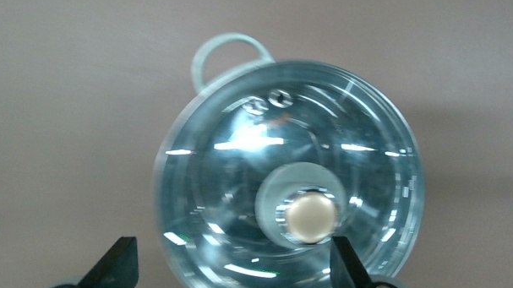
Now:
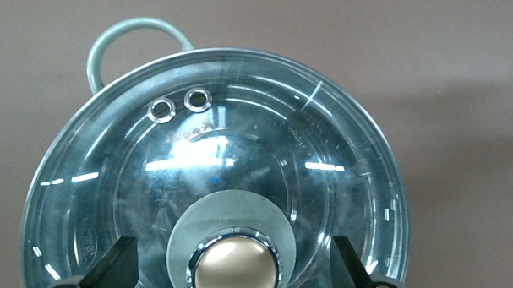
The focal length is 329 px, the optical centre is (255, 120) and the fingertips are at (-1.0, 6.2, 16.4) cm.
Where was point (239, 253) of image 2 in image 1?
[314, 199]
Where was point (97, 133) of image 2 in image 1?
[207, 117]
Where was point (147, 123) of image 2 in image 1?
[240, 114]
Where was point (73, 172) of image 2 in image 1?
[185, 147]
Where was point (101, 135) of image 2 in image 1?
[208, 121]
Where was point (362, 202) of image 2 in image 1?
[385, 180]
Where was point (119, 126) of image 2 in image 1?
[221, 113]
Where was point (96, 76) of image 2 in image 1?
[202, 77]
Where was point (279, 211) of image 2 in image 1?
[335, 178]
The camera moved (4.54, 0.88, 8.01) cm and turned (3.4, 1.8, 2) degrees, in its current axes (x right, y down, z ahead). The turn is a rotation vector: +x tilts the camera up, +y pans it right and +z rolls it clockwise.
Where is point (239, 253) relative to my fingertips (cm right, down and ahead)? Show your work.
Match in image 1: (314, 199)
Lens distortion: small
Corrected for the turn = (314, 199) rotated by (-3.4, -1.8, -2) degrees = (307, 218)
Parallax in x = 307 - 239 = 68 px
Pixels from centre = 307 - 255 = 52 px
Depth = (focal length * move right - pixels from centre * move ahead) / parallax = (329 * 4.54 - 52 * 8.01) / 68 = (1493.66 - 416.52) / 68 = 1077.14 / 68 = 15.8 cm
Right of the camera = (x - centre x) * depth / focal length = (239 - 255) * 15.8 / 329 = -0.8 cm
Down from the camera = (y - centre y) * depth / focal length = (253 - 120) * 15.8 / 329 = 6.4 cm
From the fingertips = (right, down, depth) - fingertips = (-0.8, 6.4, 15.8) - (-1.0, 6.2, 16.4) = (0.2, 0.2, -0.6) cm
Would closing now pinch that exact spot? yes
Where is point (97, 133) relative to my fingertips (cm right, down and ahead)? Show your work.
Match in image 1: (207, 117)
Lens distortion: small
Corrected for the turn = (207, 117) rotated by (-3.4, -1.8, -2) degrees = (197, 138)
Parallax in x = 197 - 97 = 100 px
Pixels from centre = 197 - 255 = -58 px
Depth = (focal length * move right - pixels from centre * move ahead) / parallax = (329 * 4.54 - (-58) * 8.01) / 100 = (1493.66 - (-464.58)) / 100 = 1958.24 / 100 = 19.6 cm
Right of the camera = (x - centre x) * depth / focal length = (97 - 255) * 19.6 / 329 = -9.4 cm
Down from the camera = (y - centre y) * depth / focal length = (133 - 120) * 19.6 / 329 = 0.8 cm
From the fingertips = (right, down, depth) - fingertips = (-9.4, 0.8, 19.6) - (-1.0, 6.2, 16.4) = (-8.4, -5.4, 3.2) cm
Would closing now pinch that exact spot? no
